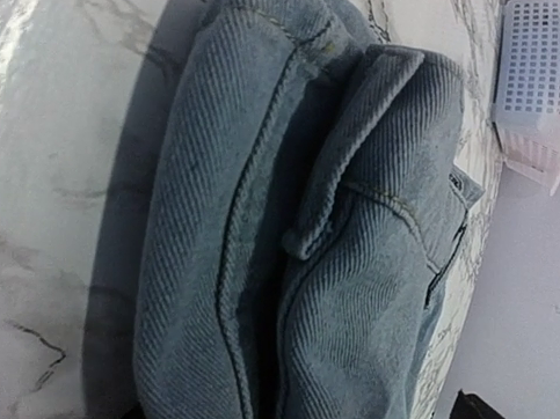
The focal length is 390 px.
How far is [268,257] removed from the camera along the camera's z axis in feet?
0.291

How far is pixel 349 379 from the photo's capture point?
88mm

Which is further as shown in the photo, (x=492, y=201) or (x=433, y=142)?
(x=492, y=201)

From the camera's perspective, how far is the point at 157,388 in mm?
71

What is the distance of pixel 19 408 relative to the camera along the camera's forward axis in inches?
2.60

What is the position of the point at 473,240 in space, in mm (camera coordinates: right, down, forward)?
(267, 42, 494)

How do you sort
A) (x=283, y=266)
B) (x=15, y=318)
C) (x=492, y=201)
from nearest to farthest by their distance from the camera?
1. (x=15, y=318)
2. (x=283, y=266)
3. (x=492, y=201)

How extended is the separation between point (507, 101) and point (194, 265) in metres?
0.480

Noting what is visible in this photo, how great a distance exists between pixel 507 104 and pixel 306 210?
45.2cm

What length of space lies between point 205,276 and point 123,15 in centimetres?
5.7

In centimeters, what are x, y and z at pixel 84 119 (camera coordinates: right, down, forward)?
(-3.9, -1.8, 7.1)

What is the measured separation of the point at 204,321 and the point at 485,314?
2.461 feet

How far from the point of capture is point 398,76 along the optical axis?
78mm

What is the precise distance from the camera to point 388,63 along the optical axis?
0.263ft

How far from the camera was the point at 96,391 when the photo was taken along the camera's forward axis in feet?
0.272

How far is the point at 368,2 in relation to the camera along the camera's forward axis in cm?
14.6

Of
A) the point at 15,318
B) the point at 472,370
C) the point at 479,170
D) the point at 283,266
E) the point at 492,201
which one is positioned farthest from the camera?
the point at 472,370

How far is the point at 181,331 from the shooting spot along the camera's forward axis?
0.242 ft

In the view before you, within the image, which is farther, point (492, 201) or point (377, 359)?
point (492, 201)

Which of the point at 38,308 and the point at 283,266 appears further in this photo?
the point at 283,266

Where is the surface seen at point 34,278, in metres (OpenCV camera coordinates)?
(-0.050, 0.013, 0.068)

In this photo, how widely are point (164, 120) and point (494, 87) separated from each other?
476mm

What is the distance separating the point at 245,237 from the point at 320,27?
0.047 m
